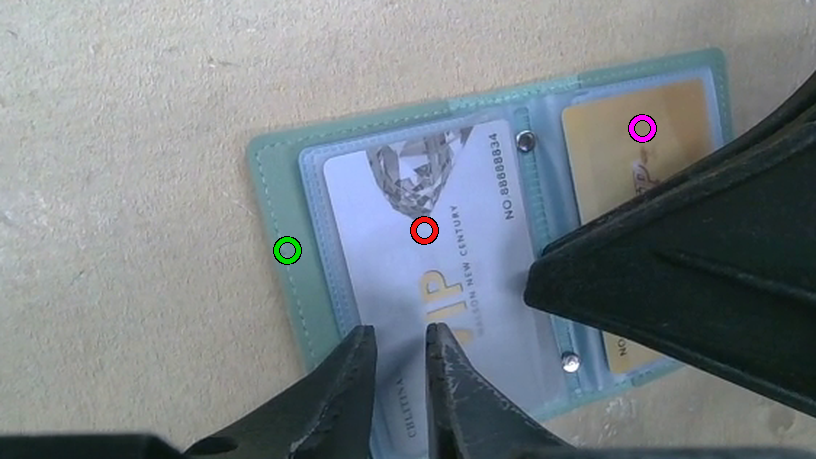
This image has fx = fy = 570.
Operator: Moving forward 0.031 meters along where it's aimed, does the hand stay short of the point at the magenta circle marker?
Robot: yes
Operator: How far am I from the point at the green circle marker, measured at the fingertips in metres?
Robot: 0.038 meters
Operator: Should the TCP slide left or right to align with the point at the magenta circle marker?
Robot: right
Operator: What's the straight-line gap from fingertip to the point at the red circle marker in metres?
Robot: 0.031 meters
